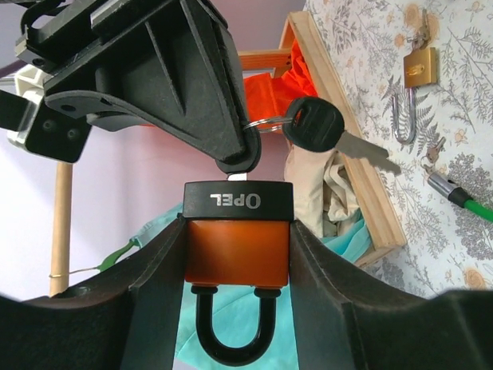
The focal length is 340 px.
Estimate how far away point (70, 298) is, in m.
0.066
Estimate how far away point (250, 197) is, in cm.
13.5
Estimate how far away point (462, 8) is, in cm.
40.1
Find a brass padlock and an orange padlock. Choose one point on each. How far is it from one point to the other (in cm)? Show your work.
Brass padlock: at (418, 66), depth ≈ 46.3 cm
Orange padlock: at (238, 249), depth ≈ 13.2 cm
Gap in the image plane ≈ 30.1 cm
Depth gap = 46.3 - 13.2 = 33.1 cm
Total distance = √(gap in the image plane² + depth gap²) = √(30.1² + 33.1²) = 44.7 cm
